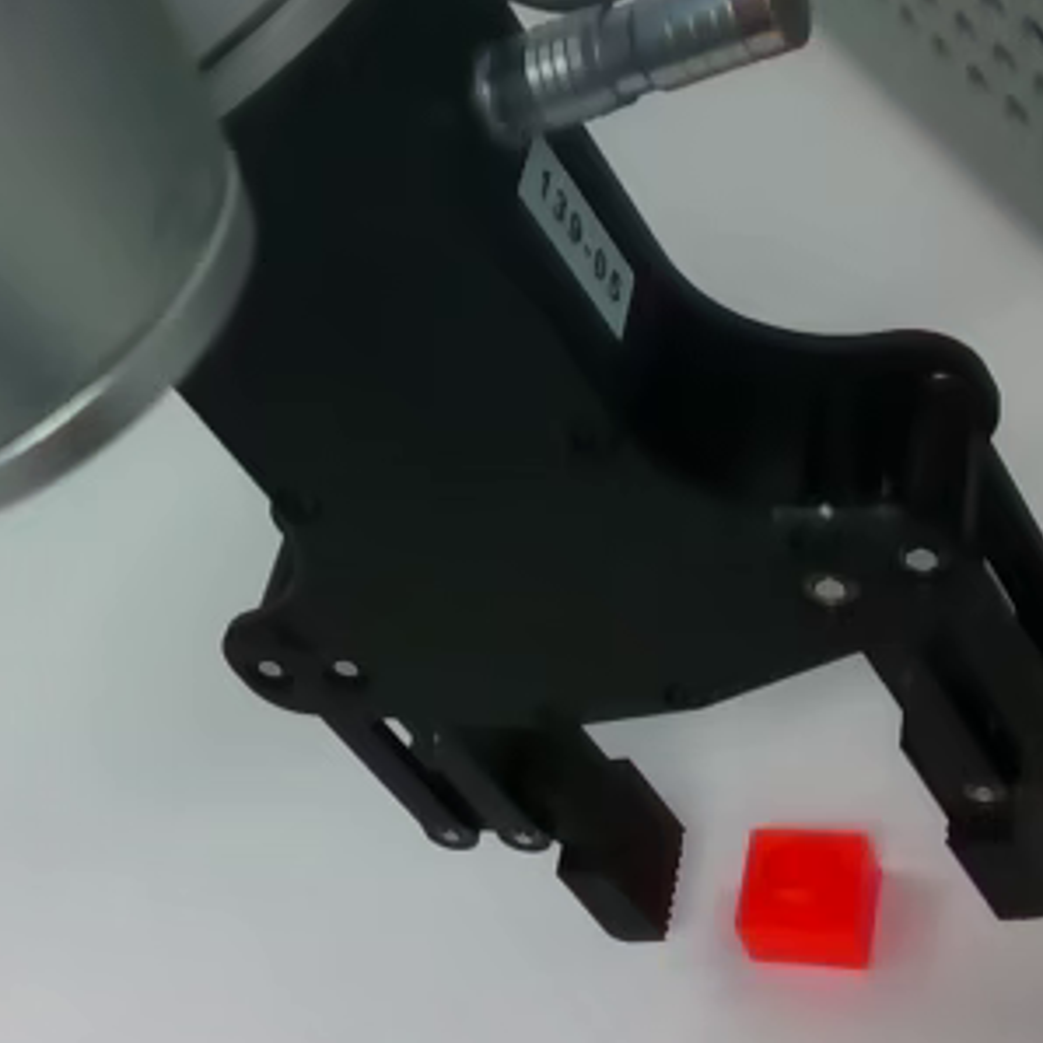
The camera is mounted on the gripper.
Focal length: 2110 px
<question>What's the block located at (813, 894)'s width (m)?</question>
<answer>0.017 meters</answer>
